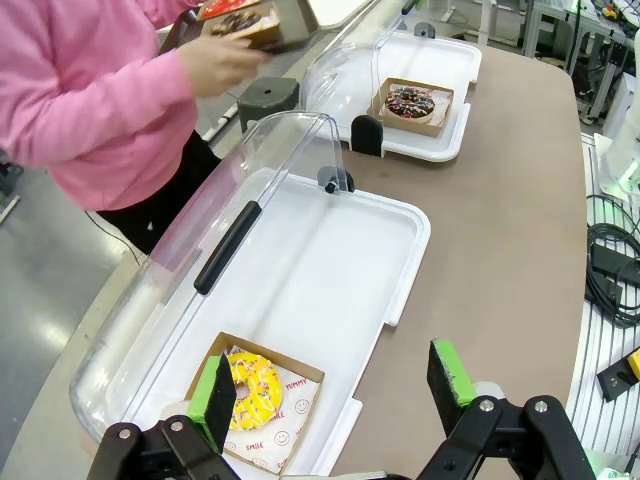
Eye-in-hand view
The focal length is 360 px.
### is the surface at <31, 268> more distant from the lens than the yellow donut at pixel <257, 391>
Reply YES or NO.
YES.

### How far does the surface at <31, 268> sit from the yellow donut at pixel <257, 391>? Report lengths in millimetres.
2269 millimetres.

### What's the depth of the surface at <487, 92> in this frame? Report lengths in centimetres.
68.5 centimetres.

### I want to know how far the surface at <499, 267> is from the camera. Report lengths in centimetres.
46.5 centimetres.

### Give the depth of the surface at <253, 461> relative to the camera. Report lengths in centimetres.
35.4 centimetres.

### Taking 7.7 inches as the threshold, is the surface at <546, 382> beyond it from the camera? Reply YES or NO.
YES.

